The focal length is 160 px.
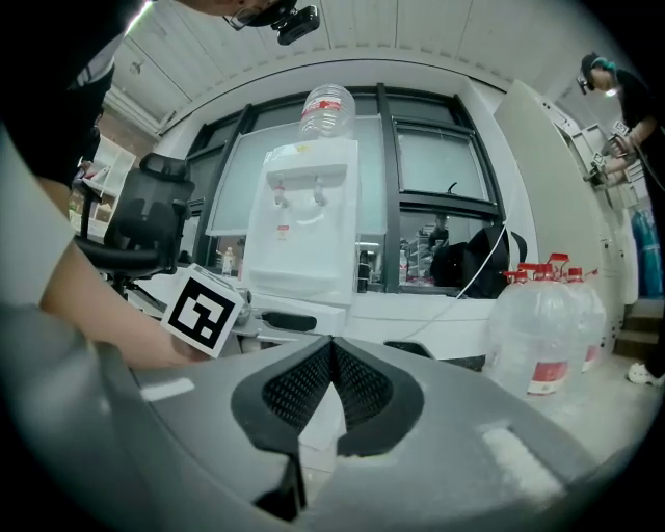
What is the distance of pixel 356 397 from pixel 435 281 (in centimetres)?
118.8

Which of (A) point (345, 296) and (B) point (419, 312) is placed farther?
(B) point (419, 312)

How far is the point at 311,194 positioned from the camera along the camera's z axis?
1.362ft

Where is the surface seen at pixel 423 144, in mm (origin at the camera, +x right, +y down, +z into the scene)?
(777, -1006, 1040)

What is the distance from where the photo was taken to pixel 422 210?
3.371 feet

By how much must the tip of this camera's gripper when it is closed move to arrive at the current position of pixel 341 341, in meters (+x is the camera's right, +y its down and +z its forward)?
(0.013, -0.002, -0.010)

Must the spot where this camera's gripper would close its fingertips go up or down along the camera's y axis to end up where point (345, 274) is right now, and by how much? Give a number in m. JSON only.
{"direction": "up", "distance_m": 0.027}

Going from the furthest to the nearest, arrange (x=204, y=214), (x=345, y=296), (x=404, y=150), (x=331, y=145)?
(x=204, y=214) > (x=404, y=150) > (x=331, y=145) > (x=345, y=296)

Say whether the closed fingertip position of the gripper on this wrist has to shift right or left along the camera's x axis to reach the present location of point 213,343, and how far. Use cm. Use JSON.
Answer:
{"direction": "left", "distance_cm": 10.6}

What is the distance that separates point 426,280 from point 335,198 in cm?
94.6

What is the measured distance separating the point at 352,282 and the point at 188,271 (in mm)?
287

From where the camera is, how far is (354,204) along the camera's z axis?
1.163ft

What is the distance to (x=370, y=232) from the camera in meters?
1.052

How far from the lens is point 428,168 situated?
1.010 m

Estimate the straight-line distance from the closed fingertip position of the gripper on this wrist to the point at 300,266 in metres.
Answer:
0.294

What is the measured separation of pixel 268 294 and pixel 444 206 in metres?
1.186

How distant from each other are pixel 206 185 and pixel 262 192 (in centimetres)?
170.6

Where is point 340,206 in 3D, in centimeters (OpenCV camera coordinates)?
(2.1, -14.5, 38.8)

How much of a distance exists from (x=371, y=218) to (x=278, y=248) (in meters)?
0.821

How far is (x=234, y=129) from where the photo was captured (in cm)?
131.4

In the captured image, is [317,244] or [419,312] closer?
[317,244]

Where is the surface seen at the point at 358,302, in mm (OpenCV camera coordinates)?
(118, 177, 675)

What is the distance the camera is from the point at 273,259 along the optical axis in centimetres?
40.9

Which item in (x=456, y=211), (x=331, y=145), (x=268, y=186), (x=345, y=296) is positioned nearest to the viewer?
(x=345, y=296)

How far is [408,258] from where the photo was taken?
102.7 centimetres

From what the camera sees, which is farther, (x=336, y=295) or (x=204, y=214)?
(x=204, y=214)

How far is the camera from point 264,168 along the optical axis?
425 mm
